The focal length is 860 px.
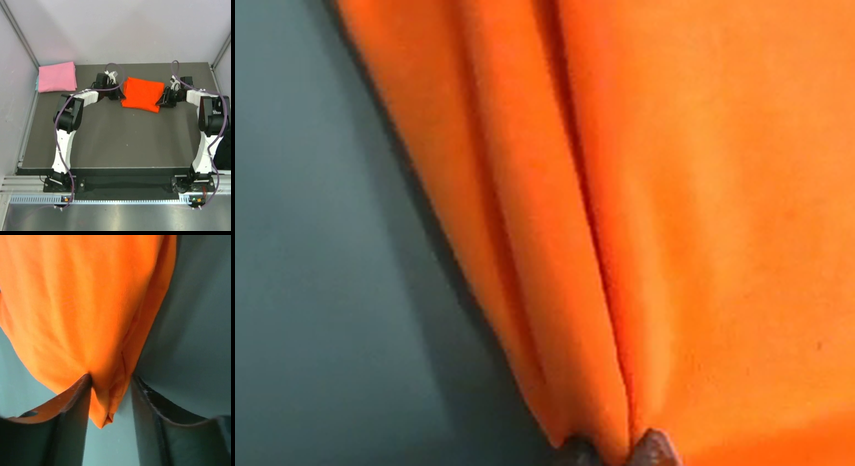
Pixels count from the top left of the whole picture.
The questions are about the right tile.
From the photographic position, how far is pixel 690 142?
15.0 cm

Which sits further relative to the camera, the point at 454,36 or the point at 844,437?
the point at 844,437

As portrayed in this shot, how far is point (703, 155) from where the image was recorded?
152 millimetres

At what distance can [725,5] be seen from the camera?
158 mm

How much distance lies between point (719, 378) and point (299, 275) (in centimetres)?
7.4

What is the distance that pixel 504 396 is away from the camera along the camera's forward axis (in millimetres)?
143

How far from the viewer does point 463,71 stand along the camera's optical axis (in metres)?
0.13

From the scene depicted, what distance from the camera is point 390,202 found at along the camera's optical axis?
0.432 ft

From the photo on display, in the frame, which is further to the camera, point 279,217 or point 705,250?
point 705,250

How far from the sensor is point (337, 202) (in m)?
0.13

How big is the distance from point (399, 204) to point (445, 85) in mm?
19

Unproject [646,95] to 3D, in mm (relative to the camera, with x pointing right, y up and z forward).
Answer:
(17, 22, 144)

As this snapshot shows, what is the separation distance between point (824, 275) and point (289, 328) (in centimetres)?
10.0

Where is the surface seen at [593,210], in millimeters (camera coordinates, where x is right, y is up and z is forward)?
(8, 3, 140)

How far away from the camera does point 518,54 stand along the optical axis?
134 mm

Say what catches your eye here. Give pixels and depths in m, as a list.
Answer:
- orange cloth (842, 142): 0.172 m

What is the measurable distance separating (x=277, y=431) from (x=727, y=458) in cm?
8.1

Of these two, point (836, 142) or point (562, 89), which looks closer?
point (562, 89)
